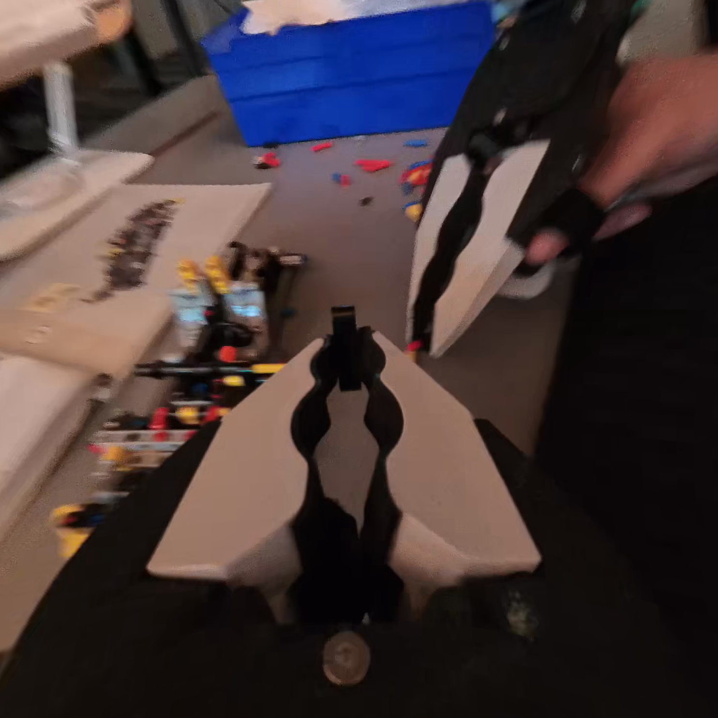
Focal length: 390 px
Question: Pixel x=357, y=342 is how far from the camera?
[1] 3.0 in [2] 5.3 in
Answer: [2]

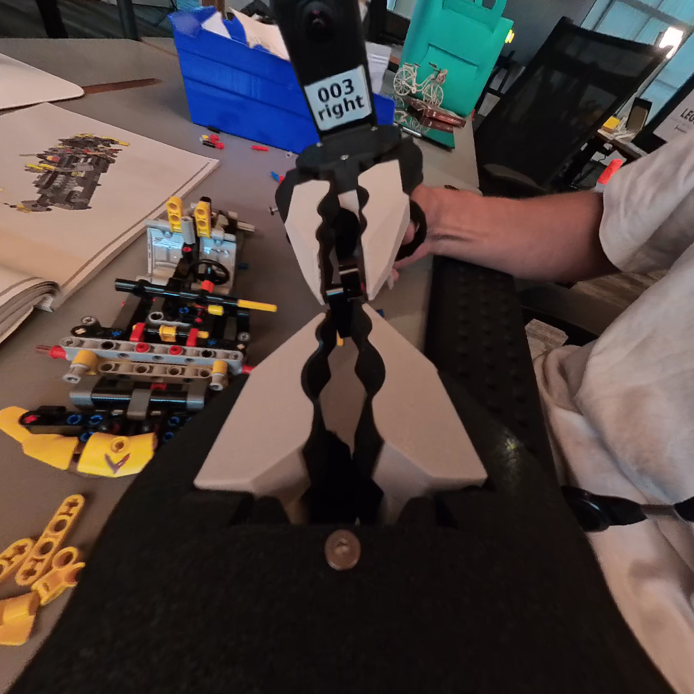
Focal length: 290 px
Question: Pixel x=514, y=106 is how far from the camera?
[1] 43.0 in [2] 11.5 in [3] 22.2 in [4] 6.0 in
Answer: [1]

